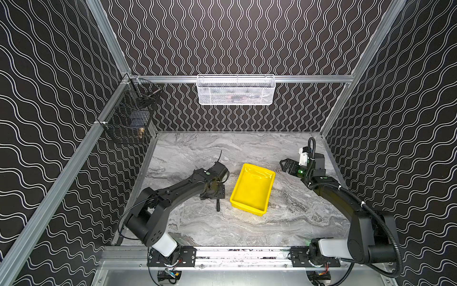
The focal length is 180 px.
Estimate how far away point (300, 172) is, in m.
0.778
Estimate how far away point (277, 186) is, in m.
0.975
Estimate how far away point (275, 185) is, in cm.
97.7
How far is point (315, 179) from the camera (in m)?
0.656
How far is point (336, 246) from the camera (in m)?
0.569
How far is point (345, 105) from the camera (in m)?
1.055
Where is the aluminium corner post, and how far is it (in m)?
(350, 88), 0.972 m
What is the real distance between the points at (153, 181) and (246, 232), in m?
0.570
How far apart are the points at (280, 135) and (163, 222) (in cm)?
96.5
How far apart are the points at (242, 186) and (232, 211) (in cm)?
14.4
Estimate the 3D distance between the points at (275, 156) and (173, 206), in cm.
76.7
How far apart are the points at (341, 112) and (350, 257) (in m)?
0.864
